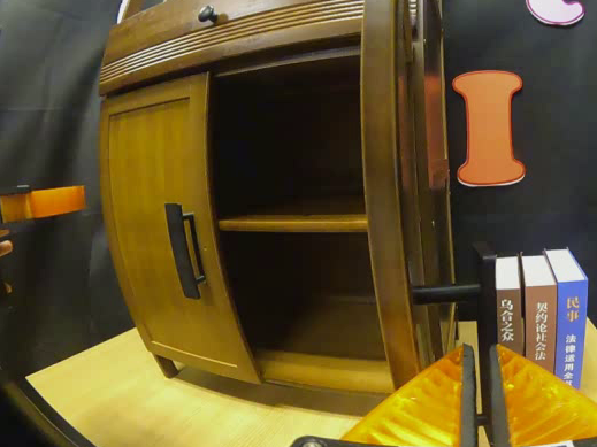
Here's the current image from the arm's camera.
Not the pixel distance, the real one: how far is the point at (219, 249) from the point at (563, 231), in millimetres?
Approx. 636 mm.
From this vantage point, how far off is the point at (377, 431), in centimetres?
Approx. 8.5 cm.
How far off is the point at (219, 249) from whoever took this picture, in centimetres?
Approx. 44.5 cm.
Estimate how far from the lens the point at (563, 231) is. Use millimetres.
Approx. 598 mm.
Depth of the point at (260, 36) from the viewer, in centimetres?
Approx. 33.7 cm.
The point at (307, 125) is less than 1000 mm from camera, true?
Yes.
